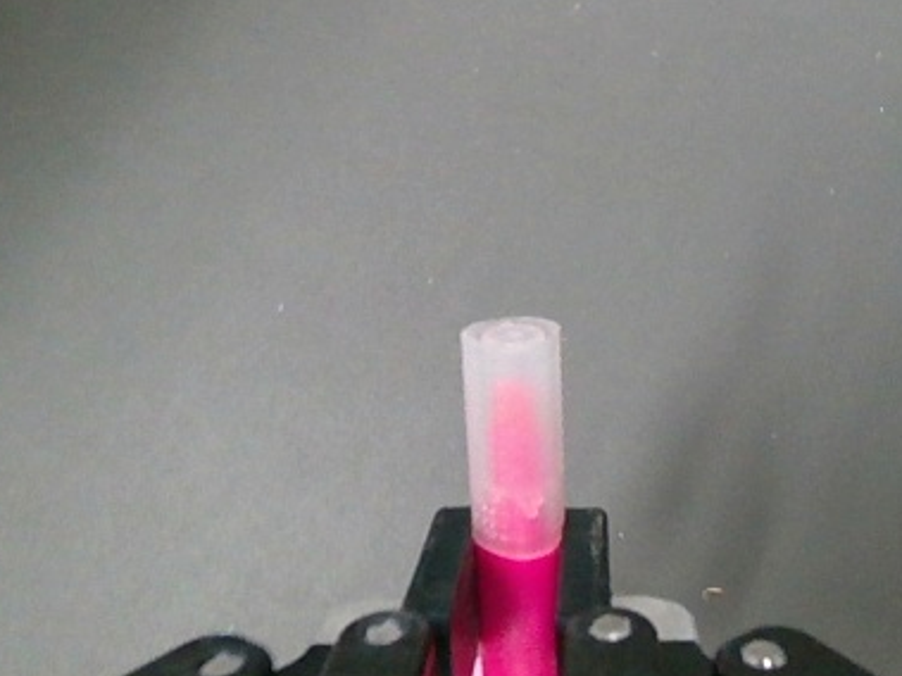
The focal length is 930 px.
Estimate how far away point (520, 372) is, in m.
0.14
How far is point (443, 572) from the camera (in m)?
0.14
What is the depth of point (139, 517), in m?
0.38
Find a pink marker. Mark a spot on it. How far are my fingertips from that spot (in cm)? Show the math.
Where the fingertips would meet: pixel (523, 604), depth: about 16.4 cm
Pink marker: pixel (512, 374), depth: about 13.5 cm
Forward = object depth - fingertip depth = 13.5 - 16.4 = -2.9 cm
Right of the fingertips: about 0.0 cm
Down from the fingertips: about -4.5 cm
Straight-line distance = sqrt(forward^2 + right^2 + down^2) = sqrt((-2.9)^2 + 0.0^2 + (-4.5)^2) = 5.4 cm
